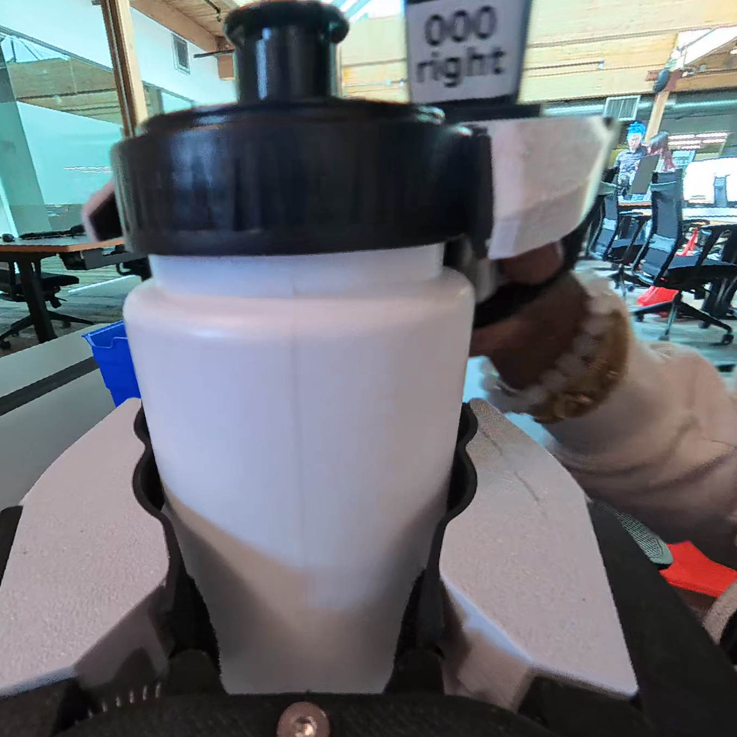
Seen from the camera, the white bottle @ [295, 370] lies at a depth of 6.4 centimetres.
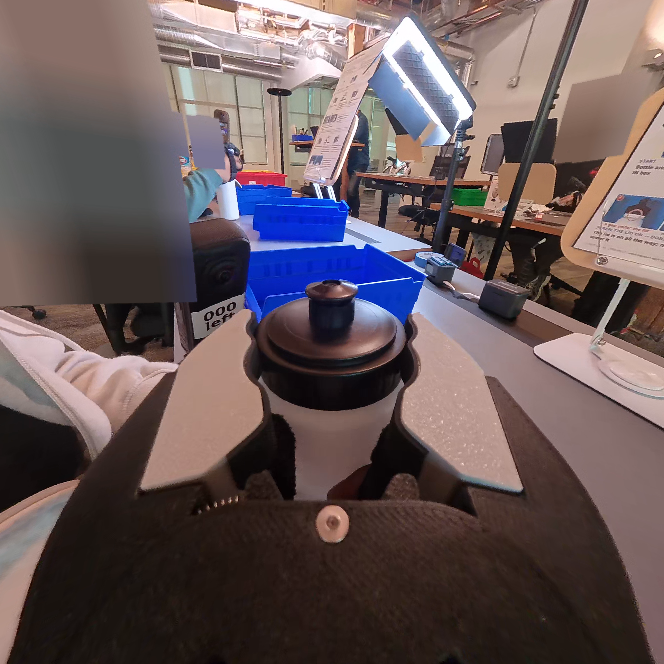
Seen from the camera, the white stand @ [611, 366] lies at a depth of 43.4 centimetres.
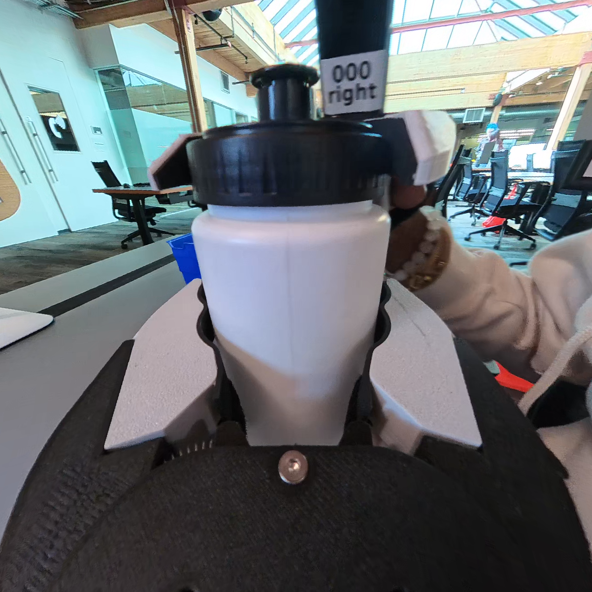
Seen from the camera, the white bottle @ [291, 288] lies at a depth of 7.0 centimetres.
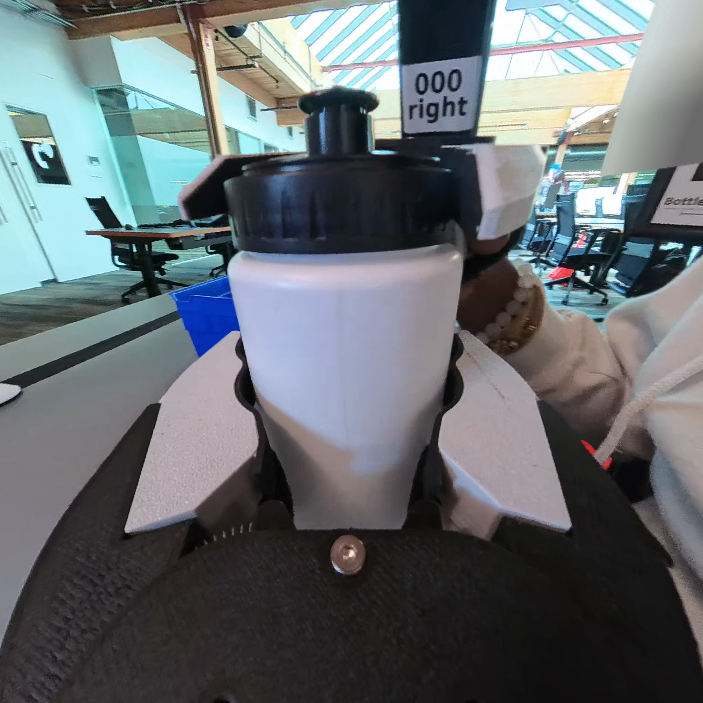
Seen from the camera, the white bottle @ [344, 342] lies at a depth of 6.9 centimetres.
